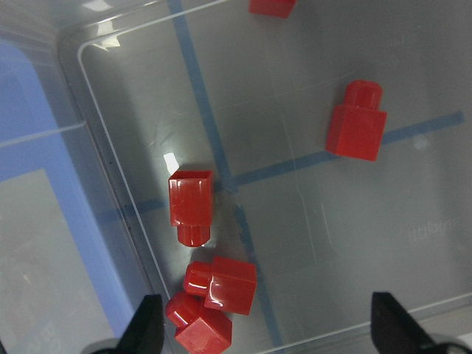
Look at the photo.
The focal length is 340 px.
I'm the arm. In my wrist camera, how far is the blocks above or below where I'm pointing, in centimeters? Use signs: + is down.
-2.9
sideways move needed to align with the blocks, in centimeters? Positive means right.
-4.7
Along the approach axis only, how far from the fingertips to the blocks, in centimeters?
9.5
